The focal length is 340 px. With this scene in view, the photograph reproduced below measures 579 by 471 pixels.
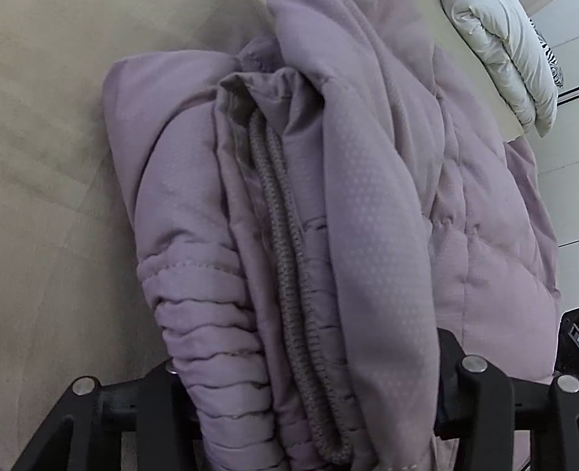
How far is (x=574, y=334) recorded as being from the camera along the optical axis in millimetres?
282

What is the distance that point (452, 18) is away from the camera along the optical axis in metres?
0.733

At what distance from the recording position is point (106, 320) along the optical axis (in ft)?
0.292

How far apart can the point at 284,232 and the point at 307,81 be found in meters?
0.037

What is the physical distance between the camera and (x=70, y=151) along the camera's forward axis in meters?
0.089

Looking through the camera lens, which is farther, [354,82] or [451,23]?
[451,23]

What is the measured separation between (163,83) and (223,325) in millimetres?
69

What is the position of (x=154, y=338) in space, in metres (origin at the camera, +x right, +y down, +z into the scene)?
(-0.044, 0.034, 0.101)

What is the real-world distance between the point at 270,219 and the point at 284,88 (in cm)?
3.3

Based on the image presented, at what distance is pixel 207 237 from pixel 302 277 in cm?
2.3

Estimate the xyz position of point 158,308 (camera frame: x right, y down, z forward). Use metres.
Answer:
(-0.030, 0.017, 0.073)

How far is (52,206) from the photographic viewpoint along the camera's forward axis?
0.269 ft

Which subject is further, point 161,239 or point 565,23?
point 565,23

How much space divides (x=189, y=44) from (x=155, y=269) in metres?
0.112

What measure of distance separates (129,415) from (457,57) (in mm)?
837

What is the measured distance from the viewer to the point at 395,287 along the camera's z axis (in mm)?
62

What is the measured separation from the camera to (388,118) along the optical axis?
0.088 metres

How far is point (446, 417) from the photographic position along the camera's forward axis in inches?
2.51

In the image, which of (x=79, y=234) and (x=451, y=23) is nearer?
(x=79, y=234)

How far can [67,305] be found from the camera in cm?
8.1

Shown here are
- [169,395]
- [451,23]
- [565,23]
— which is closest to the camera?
[169,395]

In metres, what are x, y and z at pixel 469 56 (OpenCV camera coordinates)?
(0.500, -0.501, 0.757)

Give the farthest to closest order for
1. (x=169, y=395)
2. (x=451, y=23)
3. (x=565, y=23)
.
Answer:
(x=565, y=23)
(x=451, y=23)
(x=169, y=395)
